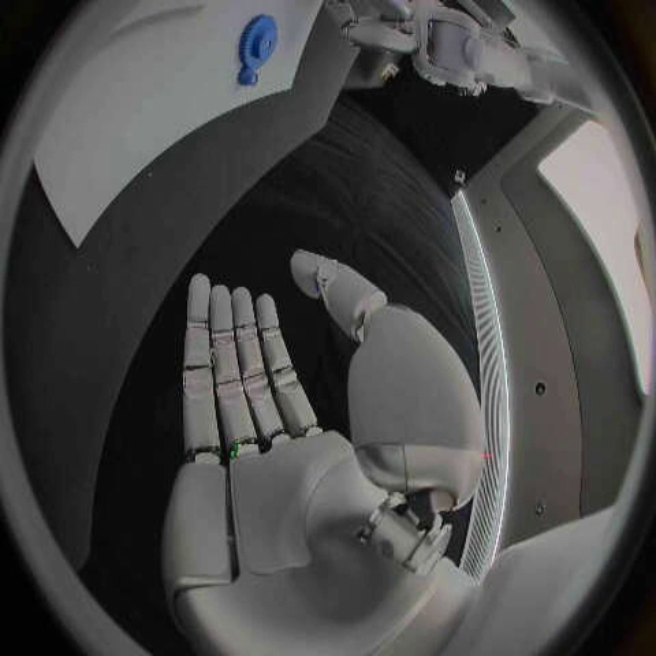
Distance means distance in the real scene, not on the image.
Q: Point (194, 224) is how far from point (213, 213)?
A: 55 mm
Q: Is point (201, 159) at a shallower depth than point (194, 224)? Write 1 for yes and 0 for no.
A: 1
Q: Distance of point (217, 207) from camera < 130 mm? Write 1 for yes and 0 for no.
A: 0
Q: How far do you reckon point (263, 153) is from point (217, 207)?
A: 152 mm
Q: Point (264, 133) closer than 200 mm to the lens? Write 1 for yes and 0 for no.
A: 0
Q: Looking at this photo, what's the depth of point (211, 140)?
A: 168 mm
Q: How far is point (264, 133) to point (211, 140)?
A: 163 mm
